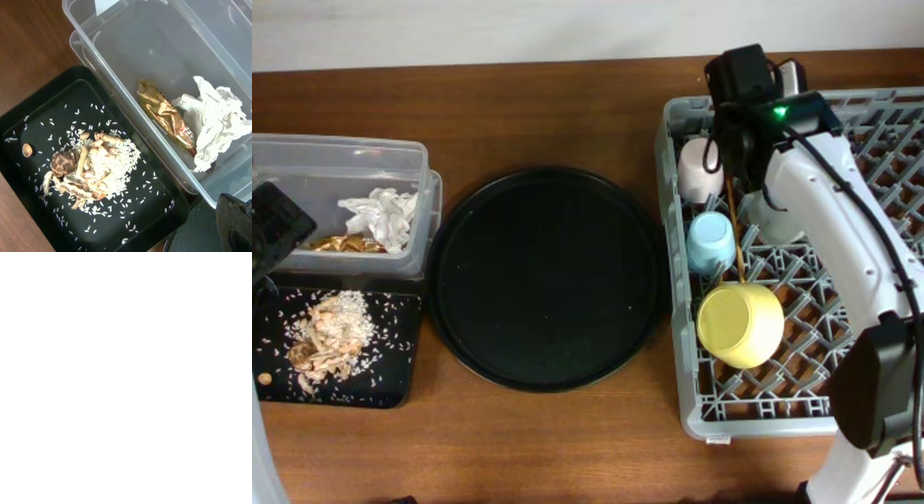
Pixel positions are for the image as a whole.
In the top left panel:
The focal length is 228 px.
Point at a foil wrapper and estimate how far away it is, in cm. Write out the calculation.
Location: (163, 115)
Opposite edges: (137, 86), (194, 144)
Span in pixels = sqrt((194 - 137)^2 + (144 - 86)^2) = 81 px
Actual span ≈ 11.7 cm
Depth = focal length * actual span / span in pixels = 228 * 11.7 / 81 = 32.9 cm
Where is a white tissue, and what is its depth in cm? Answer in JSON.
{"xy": [219, 119], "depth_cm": 31.3}
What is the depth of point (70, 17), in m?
0.269
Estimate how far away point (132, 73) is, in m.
0.363
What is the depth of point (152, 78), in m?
0.362
